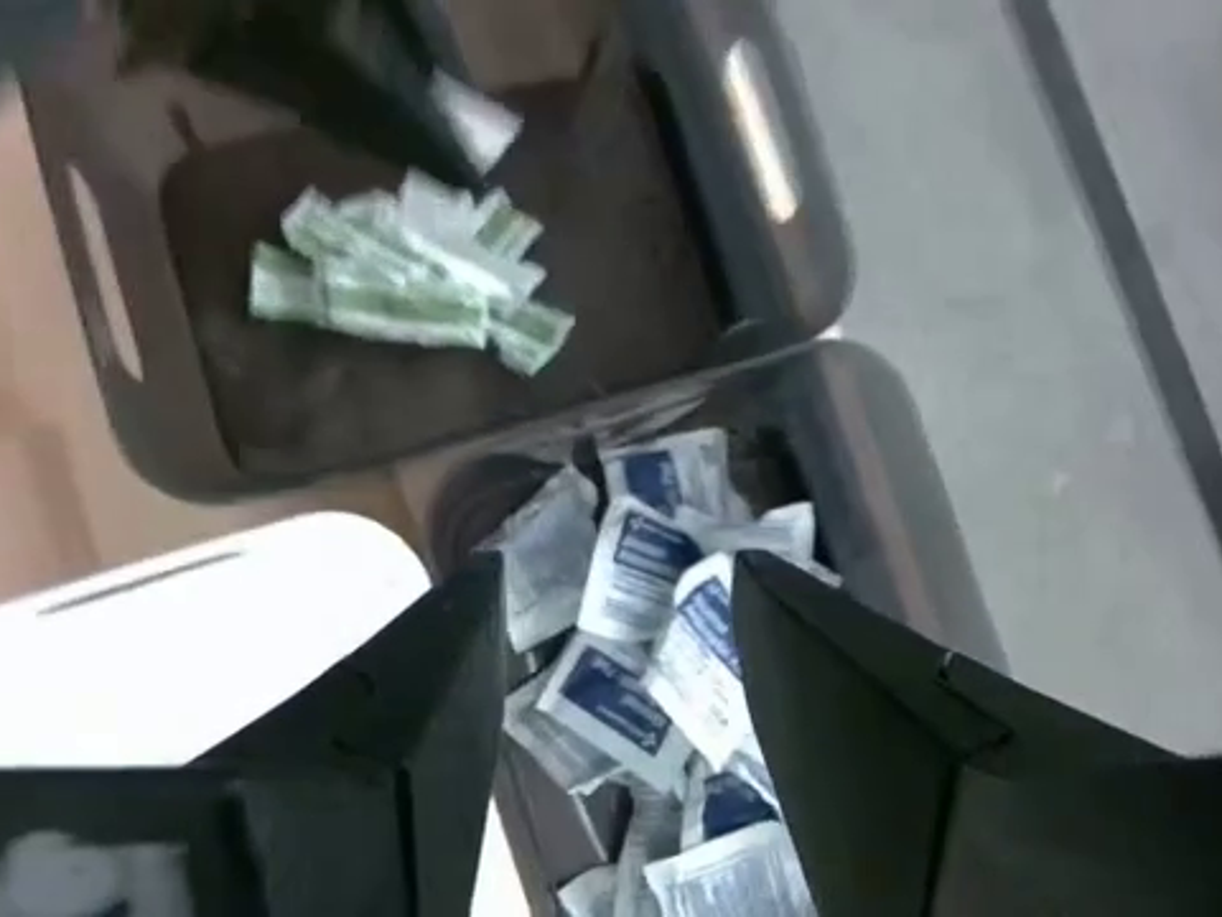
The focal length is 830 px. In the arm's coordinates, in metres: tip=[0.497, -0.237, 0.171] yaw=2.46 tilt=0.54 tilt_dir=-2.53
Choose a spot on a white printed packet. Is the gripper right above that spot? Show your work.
White printed packet: pixel (546, 536)
Where the gripper would land: (507, 596)
Error right in the picture: about 0.012 m
Error up in the picture: about 0.020 m
Picture right, in the arm's axes = (cos(yaw), sin(yaw)) = (cos(2.46), sin(2.46)) = (-0.777, 0.630)
Picture up, in the arm's axes = (-sin(yaw), cos(yaw)) = (-0.630, -0.777)
Move = error right * picture right + error up * picture up = 0.012 * (-0.777, 0.630) + 0.020 * (-0.630, -0.777) = (-0.022, -0.008) m
Goal = tip + move = (0.497, -0.237) + (-0.022, -0.008) = (0.475, -0.245) m
Distance to move = sqrt((-0.022)^2 + (-0.008)^2) = 0.023 m
Lined up (within 0.02 m)? 0.023 >= 0.02, so no
